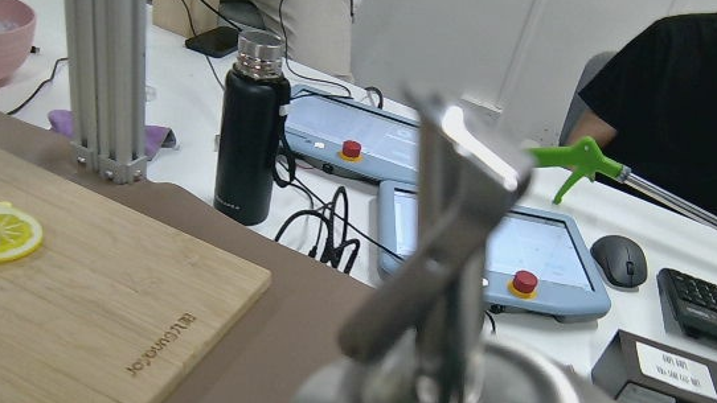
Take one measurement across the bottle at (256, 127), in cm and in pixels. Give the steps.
Actual span ≈ 6.7 cm
Endpoints: (221, 123), (280, 131)
Span in pixels = √((280 - 221)² + (131 - 123)²) = 60 px
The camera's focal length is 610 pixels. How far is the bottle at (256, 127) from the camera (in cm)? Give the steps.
Depth = focal length × actual span / span in pixels = 610 × 6.7 / 60 = 68.1 cm
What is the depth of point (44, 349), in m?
0.404
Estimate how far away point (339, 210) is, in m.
0.838
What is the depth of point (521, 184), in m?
0.138
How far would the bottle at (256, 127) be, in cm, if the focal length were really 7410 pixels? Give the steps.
Depth = focal length × actual span / span in pixels = 7410 × 6.7 / 60 = 827.5 cm
